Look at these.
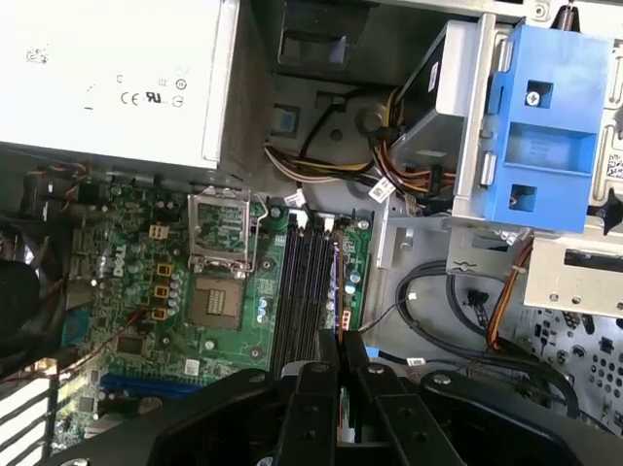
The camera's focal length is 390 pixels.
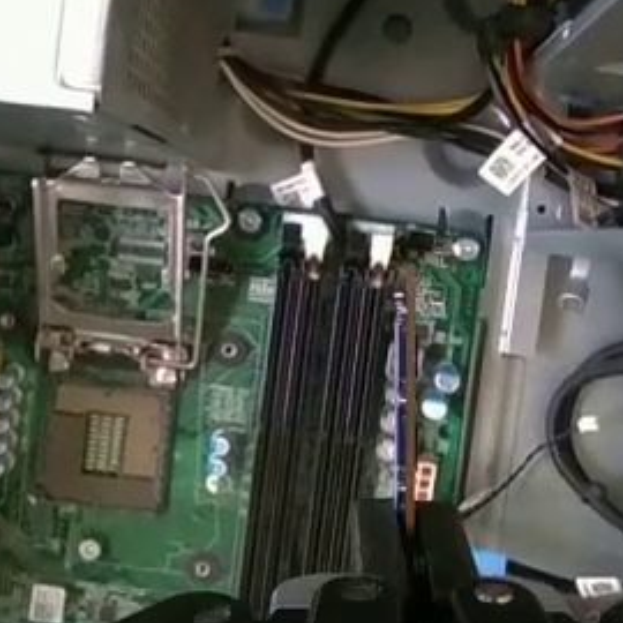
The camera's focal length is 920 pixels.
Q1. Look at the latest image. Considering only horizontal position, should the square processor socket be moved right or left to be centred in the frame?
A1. right

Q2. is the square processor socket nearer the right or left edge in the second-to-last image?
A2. left

